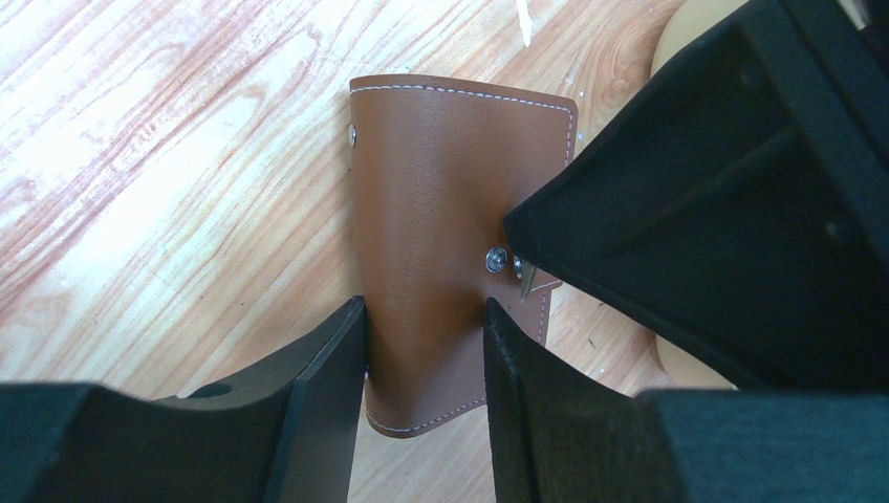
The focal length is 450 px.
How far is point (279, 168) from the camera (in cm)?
13.6
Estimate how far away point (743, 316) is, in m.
0.08
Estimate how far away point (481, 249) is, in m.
0.14
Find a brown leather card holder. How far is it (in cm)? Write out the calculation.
Location: (461, 141)
Endpoints: (463, 81), (463, 412)
Apparent size = 412 - 81 = 331 px
Actual size ≈ 10.4 cm
Distance from the camera = focal length × actual size / apparent size = 450 × 10.4 / 331 = 14.1 cm
